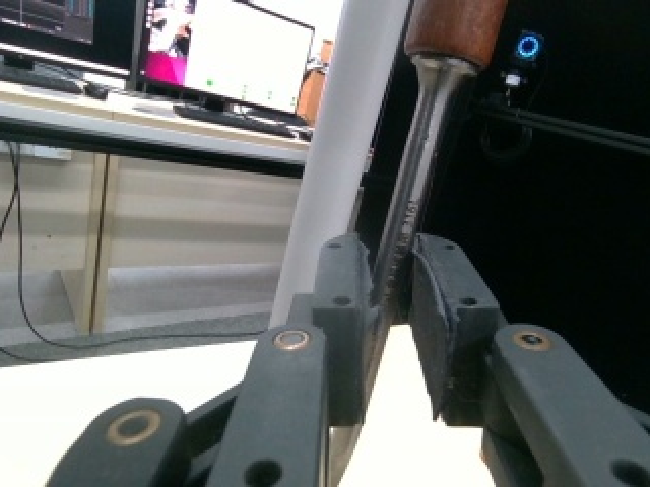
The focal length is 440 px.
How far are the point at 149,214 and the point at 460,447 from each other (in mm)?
1227

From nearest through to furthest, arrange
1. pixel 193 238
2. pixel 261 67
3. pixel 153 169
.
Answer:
pixel 153 169 < pixel 193 238 < pixel 261 67

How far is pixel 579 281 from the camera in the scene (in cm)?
115.5

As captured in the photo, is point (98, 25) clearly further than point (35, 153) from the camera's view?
Yes

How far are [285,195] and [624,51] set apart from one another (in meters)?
1.13

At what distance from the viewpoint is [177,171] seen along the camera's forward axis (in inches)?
55.17

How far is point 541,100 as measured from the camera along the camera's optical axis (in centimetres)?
126.5

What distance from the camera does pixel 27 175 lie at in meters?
1.17

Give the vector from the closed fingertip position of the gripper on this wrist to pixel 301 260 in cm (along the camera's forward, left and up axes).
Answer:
(2.8, 2.2, 0.2)

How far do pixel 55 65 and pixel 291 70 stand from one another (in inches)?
31.17

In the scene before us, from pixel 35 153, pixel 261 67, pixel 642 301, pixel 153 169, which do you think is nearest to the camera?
pixel 642 301

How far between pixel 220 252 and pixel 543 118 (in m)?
1.14

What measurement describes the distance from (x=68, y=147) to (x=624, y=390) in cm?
137.2

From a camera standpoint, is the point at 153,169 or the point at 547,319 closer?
the point at 547,319

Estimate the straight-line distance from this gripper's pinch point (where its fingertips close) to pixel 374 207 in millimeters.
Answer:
1298

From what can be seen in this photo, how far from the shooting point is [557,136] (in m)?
1.22

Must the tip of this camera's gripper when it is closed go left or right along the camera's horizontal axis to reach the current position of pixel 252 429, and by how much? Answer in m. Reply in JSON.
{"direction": "left", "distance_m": 0.024}

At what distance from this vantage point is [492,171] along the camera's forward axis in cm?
139.0

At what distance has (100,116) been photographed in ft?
3.92

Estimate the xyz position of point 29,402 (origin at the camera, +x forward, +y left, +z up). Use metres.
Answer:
(0.365, 0.238, -0.129)

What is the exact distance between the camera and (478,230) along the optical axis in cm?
142.4

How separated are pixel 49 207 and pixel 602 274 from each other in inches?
58.55

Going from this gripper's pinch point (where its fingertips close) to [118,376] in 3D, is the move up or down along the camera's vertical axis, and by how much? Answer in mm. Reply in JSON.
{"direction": "down", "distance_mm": 116}

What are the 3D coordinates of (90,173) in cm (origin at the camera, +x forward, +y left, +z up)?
(125.7, 65.3, 19.6)

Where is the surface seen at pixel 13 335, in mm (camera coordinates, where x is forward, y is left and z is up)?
(1321, 907, -270)

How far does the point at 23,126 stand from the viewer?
0.81 meters

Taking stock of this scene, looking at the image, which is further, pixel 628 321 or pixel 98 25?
pixel 98 25
